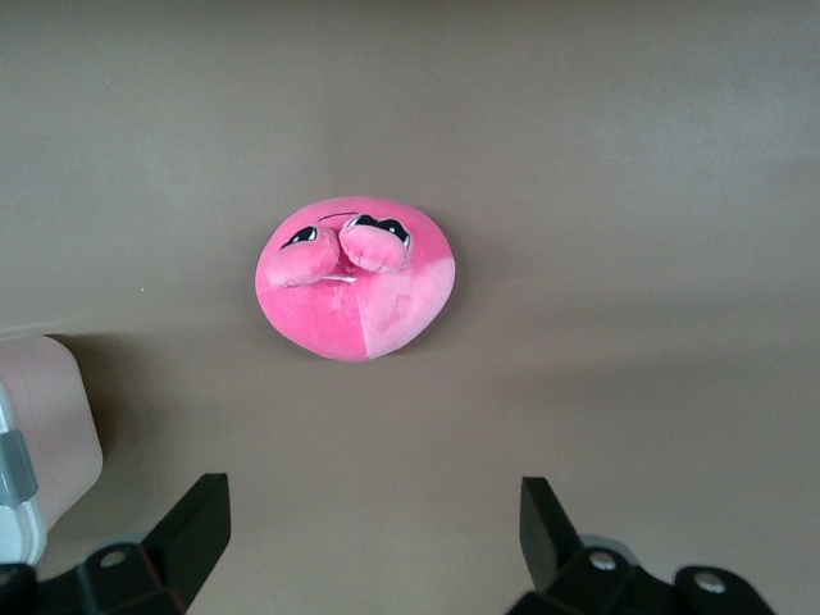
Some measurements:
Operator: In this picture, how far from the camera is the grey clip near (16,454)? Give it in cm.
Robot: 42.9
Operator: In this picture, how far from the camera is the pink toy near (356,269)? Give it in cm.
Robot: 40.2
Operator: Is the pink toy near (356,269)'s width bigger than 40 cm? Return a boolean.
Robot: false
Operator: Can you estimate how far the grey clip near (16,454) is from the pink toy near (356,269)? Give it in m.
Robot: 0.342
